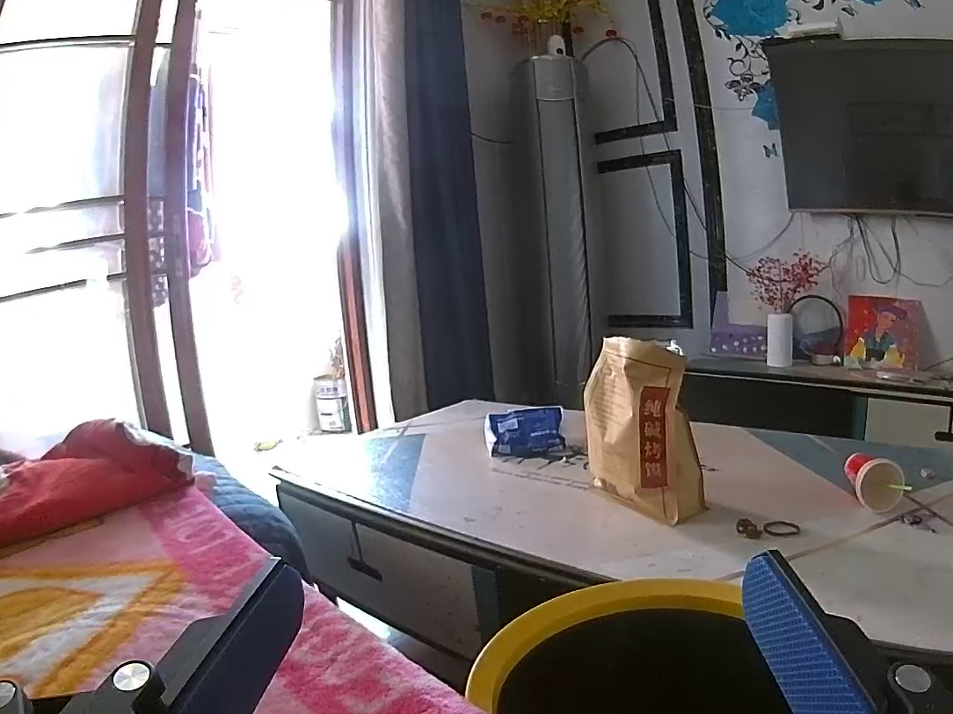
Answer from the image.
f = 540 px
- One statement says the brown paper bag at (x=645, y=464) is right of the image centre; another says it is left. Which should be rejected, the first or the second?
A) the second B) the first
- A
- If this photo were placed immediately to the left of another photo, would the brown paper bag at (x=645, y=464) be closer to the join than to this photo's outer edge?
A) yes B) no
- A
